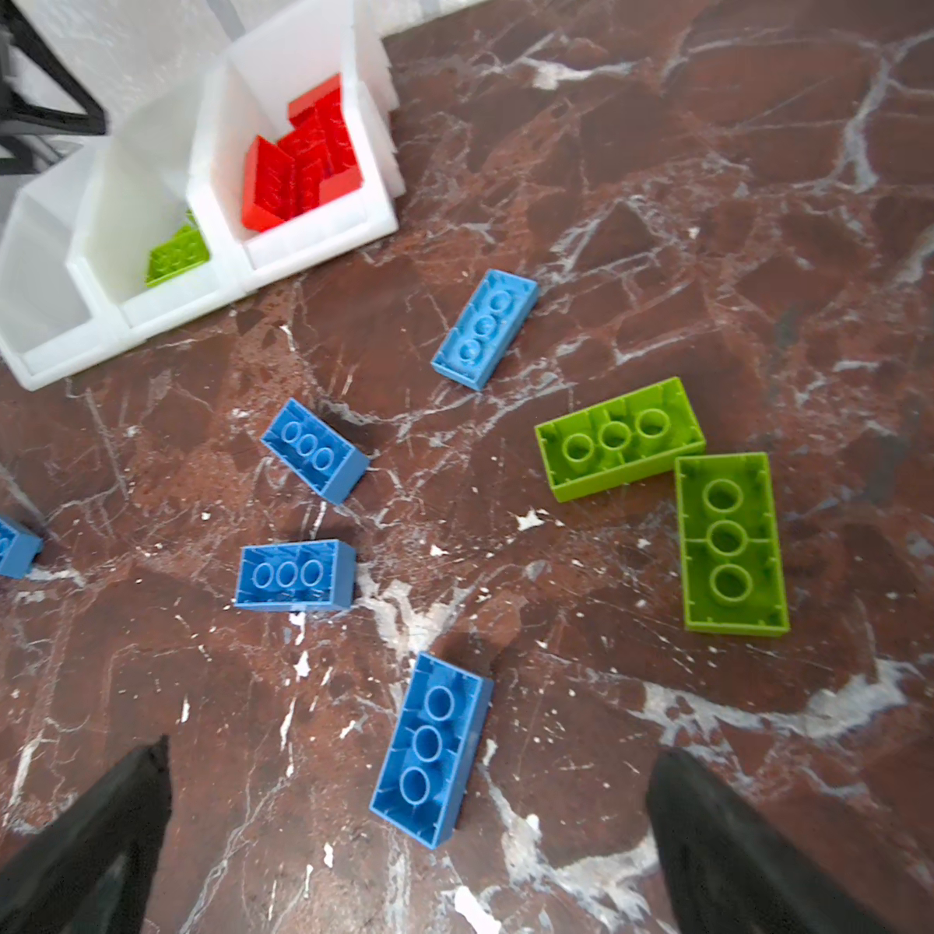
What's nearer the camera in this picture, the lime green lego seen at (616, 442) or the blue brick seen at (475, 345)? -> lime green lego
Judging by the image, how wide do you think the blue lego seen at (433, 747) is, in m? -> 0.036
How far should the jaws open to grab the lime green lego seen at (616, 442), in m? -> 0.036
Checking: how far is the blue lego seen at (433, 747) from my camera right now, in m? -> 0.227
